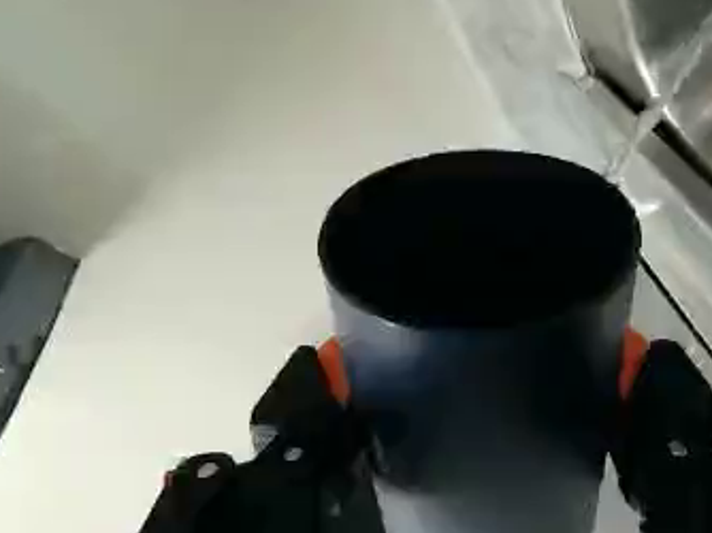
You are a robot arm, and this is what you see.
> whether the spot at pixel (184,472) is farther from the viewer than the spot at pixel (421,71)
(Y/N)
N
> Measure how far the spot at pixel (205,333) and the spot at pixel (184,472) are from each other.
21.9 inches
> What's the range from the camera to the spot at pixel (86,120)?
18.9 inches
